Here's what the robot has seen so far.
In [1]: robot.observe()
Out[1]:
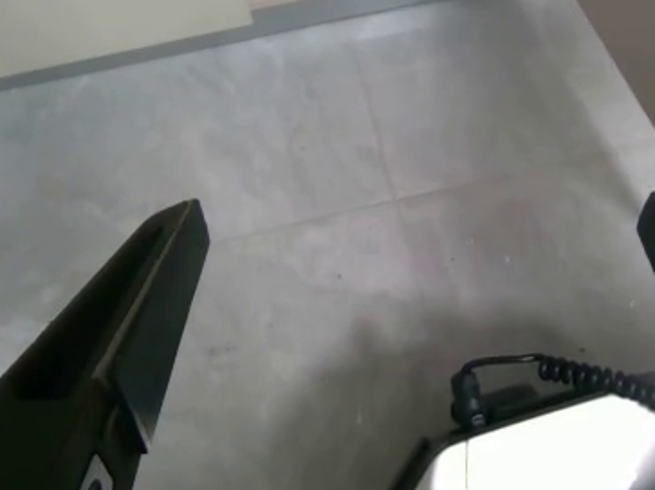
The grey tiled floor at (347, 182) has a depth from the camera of 0.755 m.
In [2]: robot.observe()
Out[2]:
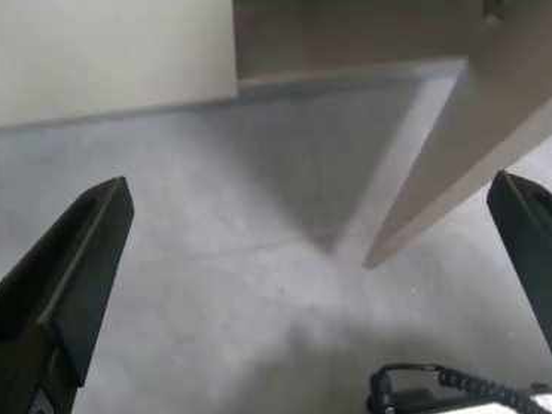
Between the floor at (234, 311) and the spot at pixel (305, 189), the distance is 0.233 m.
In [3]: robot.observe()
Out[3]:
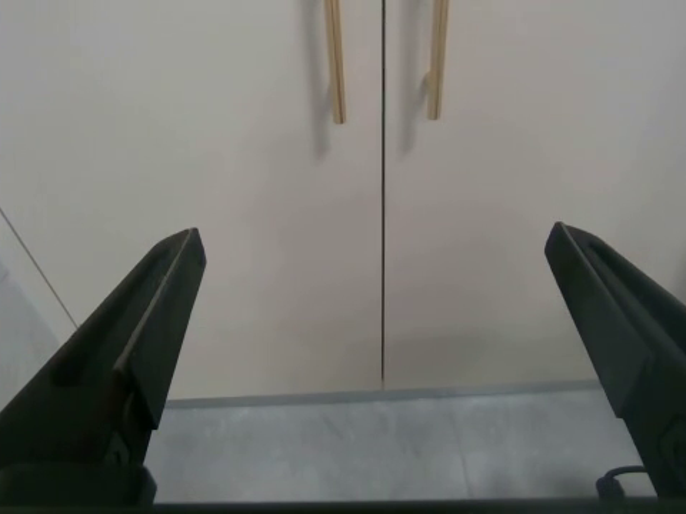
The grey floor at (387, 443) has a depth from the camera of 0.738 m.
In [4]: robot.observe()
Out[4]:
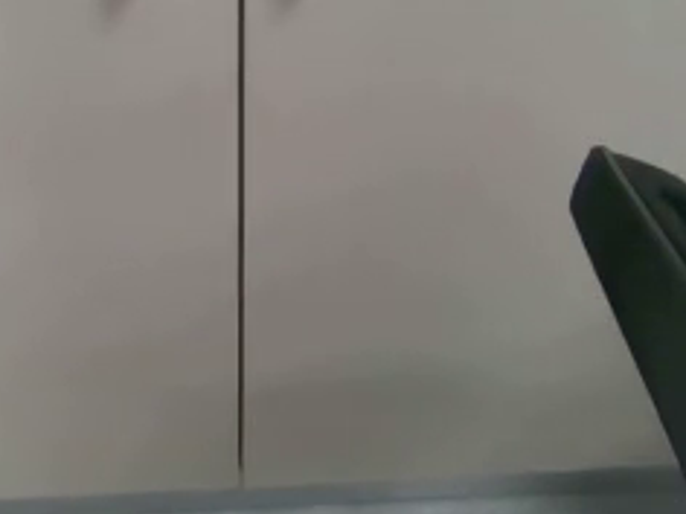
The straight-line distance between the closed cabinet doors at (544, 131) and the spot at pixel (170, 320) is 0.263 m.
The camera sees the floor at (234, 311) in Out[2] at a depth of 0.763 m.
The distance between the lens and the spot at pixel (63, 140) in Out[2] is 0.819 m.
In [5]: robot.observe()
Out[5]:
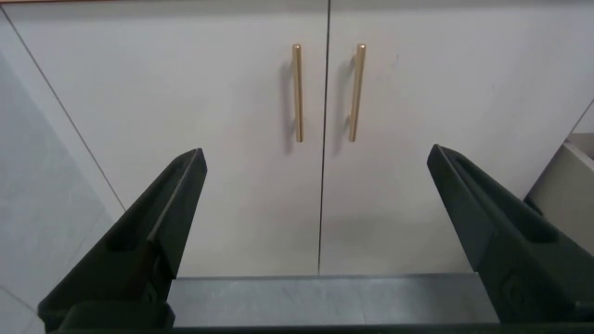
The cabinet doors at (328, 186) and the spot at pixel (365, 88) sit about 0.226 m from each other.
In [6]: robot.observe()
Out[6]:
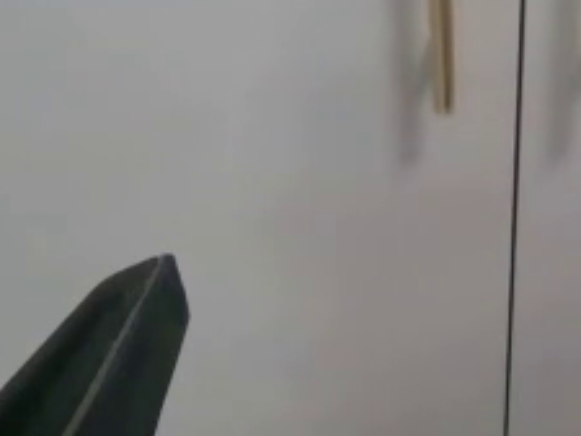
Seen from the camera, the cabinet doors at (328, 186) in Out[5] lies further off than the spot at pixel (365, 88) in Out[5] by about 0.151 m.
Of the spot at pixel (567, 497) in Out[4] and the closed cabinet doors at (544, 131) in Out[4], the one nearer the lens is the closed cabinet doors at (544, 131) in Out[4].
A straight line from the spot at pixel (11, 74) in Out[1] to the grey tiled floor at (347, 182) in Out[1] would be 0.396 m long.
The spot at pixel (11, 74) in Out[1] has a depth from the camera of 0.680 m.
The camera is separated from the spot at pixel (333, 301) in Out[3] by 0.636 m.
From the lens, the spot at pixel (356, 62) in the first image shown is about 0.772 m away.
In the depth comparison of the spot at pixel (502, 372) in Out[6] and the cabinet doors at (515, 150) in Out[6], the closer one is the cabinet doors at (515, 150) in Out[6].
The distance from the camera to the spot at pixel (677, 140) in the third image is 0.493 m.
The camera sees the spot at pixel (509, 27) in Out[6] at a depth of 0.452 m.
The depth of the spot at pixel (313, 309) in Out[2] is 0.770 m.
